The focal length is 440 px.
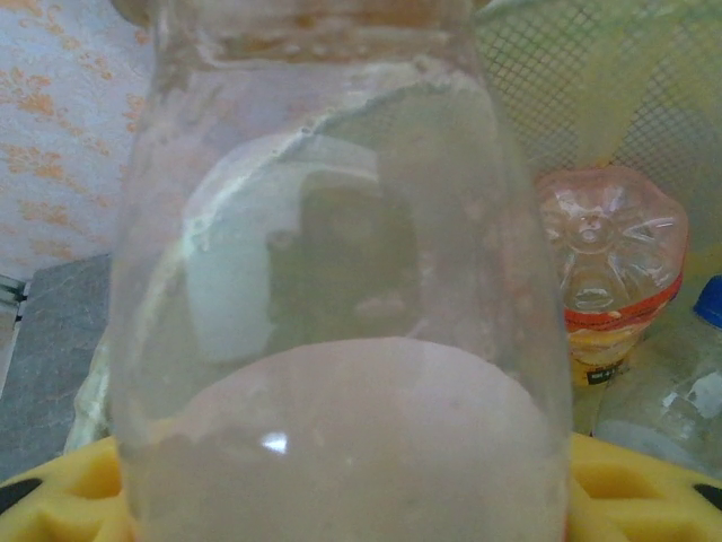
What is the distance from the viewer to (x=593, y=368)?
0.222 m

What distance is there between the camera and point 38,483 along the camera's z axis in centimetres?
6.3

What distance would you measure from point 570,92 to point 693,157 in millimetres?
50

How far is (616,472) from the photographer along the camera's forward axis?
68mm

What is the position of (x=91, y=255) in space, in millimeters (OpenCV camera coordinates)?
(-357, -15, 571)

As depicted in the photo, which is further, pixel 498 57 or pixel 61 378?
pixel 61 378

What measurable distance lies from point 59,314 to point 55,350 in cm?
4.7

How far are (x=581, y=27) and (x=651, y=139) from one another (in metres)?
0.049

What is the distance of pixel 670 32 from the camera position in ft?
0.366

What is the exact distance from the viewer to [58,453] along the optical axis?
0.473m

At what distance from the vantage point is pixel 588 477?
0.069 m

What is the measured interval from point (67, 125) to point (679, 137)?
0.416m

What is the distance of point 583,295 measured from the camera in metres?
0.156

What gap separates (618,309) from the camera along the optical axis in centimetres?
15.0

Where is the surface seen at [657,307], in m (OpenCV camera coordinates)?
(0.103, 0.014, 0.154)

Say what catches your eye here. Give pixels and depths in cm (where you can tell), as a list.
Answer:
- clear bottle [337,339]
- bin [587,92]: 13.0 cm
- orange-labelled bottle [609,282]: 15.4 cm

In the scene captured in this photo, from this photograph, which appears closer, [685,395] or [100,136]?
[685,395]

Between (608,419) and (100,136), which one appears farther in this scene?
(100,136)
